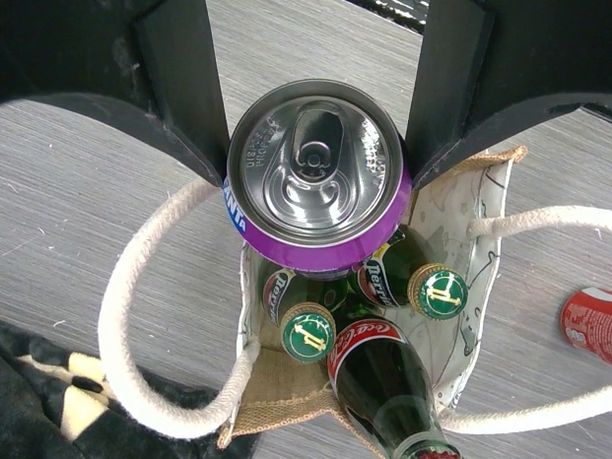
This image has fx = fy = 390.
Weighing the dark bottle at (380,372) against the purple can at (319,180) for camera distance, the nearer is the purple can.
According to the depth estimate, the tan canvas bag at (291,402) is 24.4 centimeters from the camera.
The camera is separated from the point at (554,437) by 38.7 centimeters.
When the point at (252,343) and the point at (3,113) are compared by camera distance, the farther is the point at (3,113).
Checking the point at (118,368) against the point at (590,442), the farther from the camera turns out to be the point at (590,442).
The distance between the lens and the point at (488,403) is 38.4 centimeters.
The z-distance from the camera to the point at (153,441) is 33.9 centimeters.
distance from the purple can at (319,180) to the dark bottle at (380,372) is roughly 12.9 centimeters
